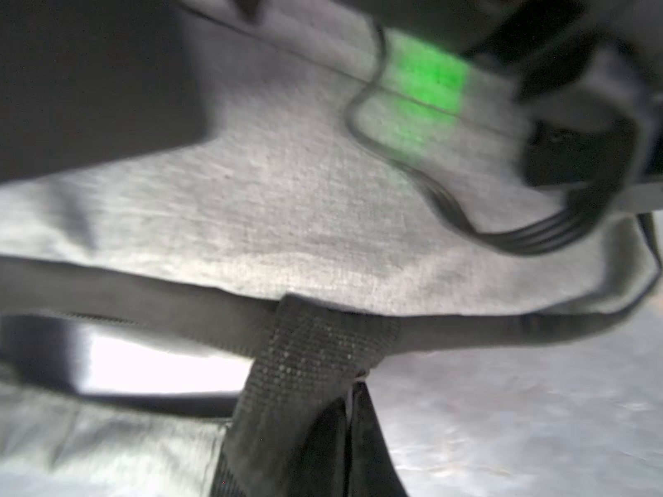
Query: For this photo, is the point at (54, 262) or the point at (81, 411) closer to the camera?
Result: That's the point at (54, 262).
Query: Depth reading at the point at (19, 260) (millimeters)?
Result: I'd estimate 68 millimetres.
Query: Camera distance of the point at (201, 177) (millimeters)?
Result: It's 71 millimetres away.
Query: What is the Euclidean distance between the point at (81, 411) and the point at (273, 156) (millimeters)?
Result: I'd say 108 millimetres.
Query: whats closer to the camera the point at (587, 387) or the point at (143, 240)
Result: The point at (143, 240) is in front.
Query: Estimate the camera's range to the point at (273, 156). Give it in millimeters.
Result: 74 millimetres.
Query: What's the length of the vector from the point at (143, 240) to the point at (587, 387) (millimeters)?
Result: Estimated: 203 millimetres.
